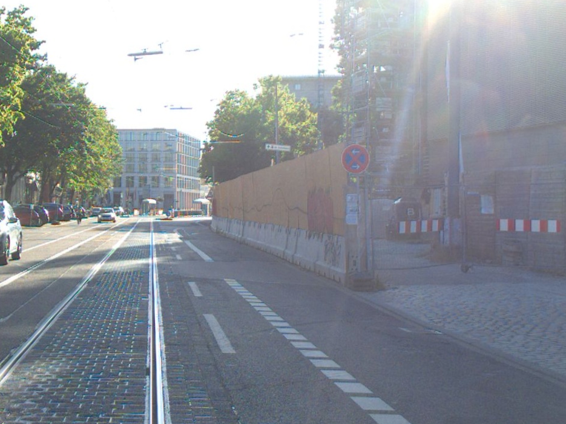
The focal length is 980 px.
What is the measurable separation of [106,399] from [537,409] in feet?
11.4

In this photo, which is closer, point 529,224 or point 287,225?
point 529,224

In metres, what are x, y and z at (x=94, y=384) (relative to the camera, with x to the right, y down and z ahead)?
(-1.59, 1.39, 8.15)

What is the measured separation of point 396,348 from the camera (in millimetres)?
11450

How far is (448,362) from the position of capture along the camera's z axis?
10.6 meters

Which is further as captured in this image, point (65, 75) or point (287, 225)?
point (65, 75)

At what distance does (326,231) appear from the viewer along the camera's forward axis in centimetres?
2484

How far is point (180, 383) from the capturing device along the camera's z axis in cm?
837

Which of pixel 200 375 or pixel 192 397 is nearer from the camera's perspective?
pixel 192 397

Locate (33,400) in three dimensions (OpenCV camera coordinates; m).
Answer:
(-1.92, 1.39, 7.38)

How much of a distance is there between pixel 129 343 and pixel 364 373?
2.78m

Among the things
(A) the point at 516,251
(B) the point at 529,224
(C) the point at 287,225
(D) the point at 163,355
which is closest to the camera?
(D) the point at 163,355

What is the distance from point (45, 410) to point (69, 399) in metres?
0.49

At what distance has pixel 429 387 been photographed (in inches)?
352

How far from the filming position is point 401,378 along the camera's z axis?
931cm

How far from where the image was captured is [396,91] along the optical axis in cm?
6120

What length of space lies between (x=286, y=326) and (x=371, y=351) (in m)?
2.19

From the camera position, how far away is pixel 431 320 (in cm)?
1552

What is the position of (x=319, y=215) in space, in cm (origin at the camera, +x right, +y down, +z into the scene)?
(96, 7, 2589)

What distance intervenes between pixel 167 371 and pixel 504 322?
711 centimetres

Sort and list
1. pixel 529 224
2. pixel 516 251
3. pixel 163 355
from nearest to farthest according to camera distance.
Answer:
pixel 163 355 → pixel 529 224 → pixel 516 251

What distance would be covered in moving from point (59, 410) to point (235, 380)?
2.09 m

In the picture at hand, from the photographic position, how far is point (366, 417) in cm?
733
